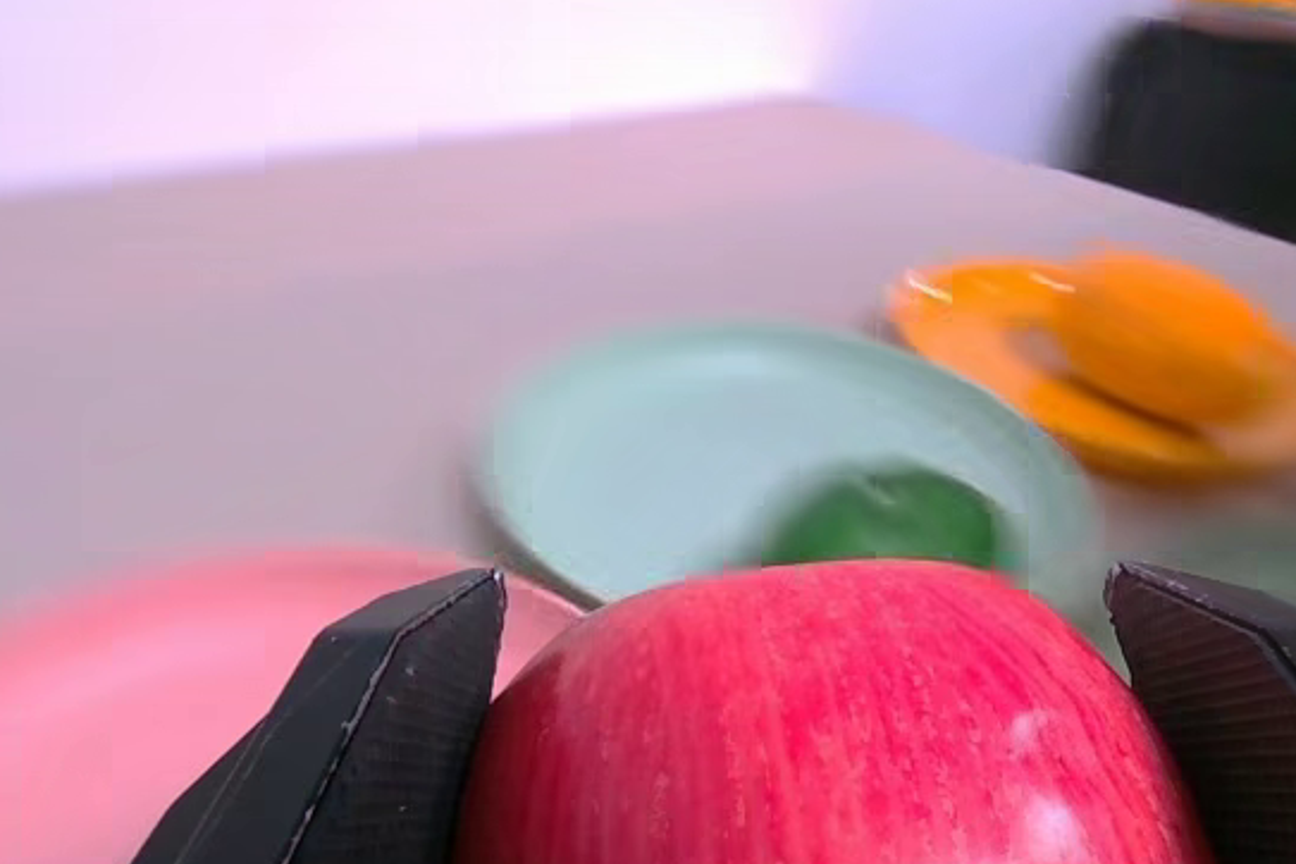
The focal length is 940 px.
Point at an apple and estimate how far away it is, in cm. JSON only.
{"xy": [843, 822], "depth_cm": 6.6}
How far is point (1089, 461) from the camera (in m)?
0.36
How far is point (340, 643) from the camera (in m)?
0.08
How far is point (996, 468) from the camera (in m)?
0.34
